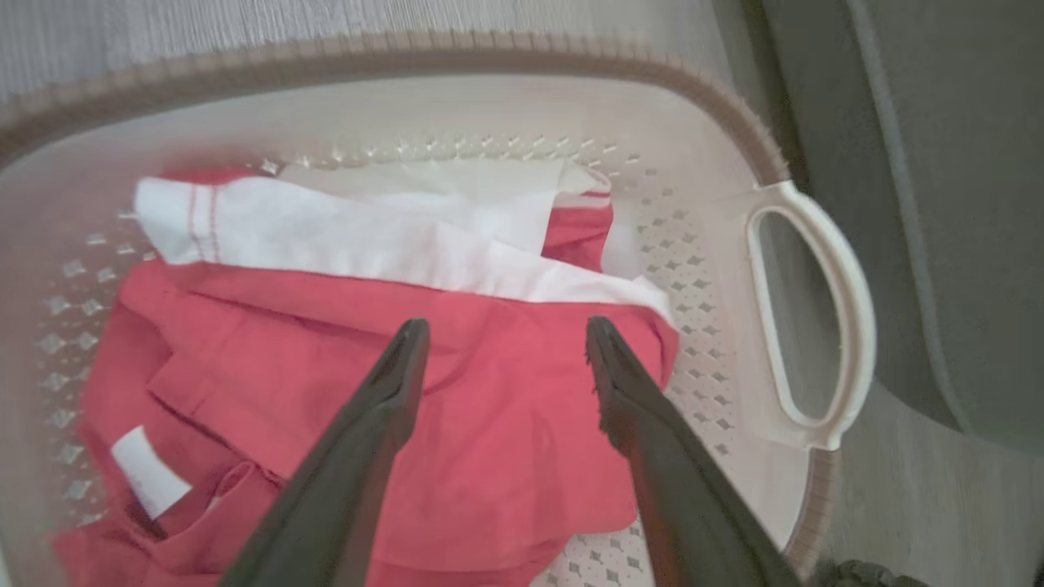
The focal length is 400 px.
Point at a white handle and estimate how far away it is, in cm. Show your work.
Position in the image: (773, 418)
Opposite edges: (774, 185), (824, 449)
Span in the image = sqrt((824 - 774)^2 + (449 - 185)^2) = 269 px
True span: about 11.8 cm
Distance = focal length * true span / span in the image = 400 * 11.8 / 269 = 17.5 cm
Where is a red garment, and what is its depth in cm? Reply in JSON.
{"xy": [241, 351], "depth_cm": 15.9}
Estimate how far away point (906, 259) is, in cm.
25.6
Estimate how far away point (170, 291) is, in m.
0.153
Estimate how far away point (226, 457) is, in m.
0.160
